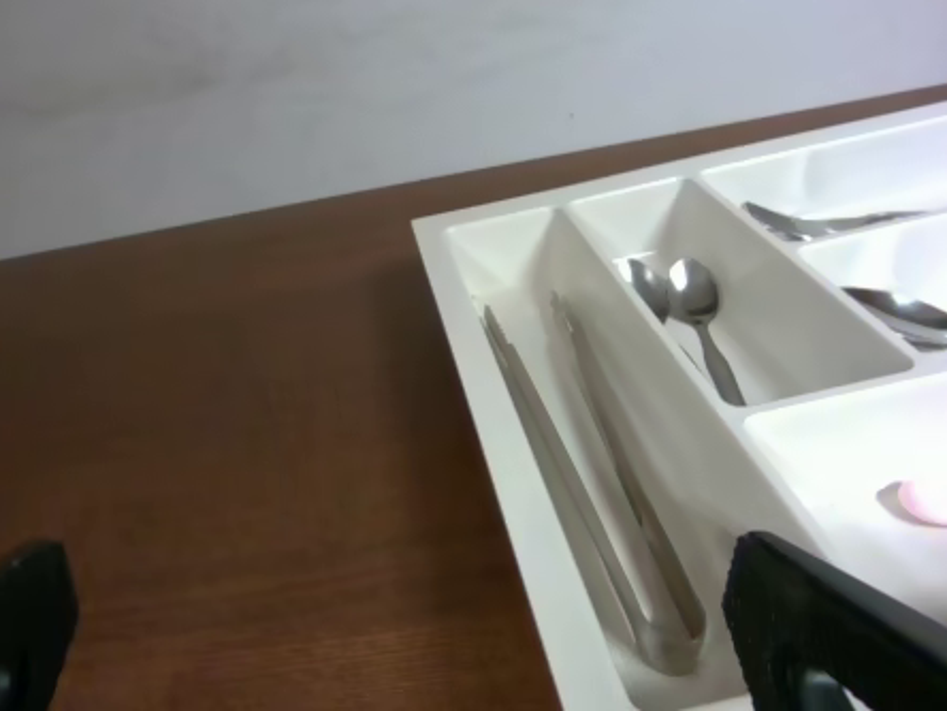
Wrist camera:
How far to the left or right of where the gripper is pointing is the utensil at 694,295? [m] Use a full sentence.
Measured left/right from the fingertips, the utensil at 694,295 sits 0.168 m right.
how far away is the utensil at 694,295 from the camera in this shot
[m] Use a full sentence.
In this image, the depth of the utensil at 694,295 is roughly 0.403 m.
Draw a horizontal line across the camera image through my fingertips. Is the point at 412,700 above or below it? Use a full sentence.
The point at 412,700 appears below the fingertips in the camera image.
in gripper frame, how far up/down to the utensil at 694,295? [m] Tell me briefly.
The gripper should go 0.088 m down.
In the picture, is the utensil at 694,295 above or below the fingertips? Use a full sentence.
The utensil at 694,295 appears above the fingertips in the picture.
